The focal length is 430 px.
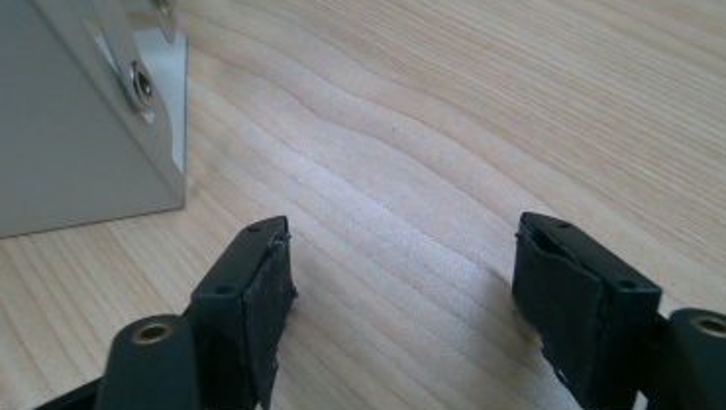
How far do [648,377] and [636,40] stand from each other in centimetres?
14.3

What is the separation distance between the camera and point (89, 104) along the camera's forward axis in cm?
9.3

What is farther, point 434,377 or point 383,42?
point 383,42

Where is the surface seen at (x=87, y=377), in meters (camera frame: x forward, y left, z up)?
(0.098, 0.064, -0.040)

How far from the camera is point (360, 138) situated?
0.445 ft

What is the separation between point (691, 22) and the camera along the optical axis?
16.4 centimetres

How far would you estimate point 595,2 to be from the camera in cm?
17.1

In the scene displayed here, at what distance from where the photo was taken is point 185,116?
141mm

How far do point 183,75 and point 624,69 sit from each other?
0.156m

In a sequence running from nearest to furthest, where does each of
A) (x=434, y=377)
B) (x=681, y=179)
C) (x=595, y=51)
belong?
(x=434, y=377)
(x=681, y=179)
(x=595, y=51)

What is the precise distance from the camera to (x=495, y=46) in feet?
0.520

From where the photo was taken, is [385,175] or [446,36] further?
[446,36]

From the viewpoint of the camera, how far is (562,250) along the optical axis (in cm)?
7.6

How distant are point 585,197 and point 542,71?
0.053m

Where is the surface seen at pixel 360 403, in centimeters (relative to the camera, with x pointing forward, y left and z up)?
(9.5, 0.1, -4.5)

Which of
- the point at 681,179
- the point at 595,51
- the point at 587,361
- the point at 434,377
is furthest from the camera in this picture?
the point at 595,51

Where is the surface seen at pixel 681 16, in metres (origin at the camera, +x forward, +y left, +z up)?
(0.166, -0.124, 0.074)

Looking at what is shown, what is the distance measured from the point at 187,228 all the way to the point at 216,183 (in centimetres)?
1.6

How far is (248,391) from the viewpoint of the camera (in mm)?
67

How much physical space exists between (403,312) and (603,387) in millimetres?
48

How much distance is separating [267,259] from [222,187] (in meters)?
0.057

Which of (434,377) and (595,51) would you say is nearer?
(434,377)

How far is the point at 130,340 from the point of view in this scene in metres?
0.060
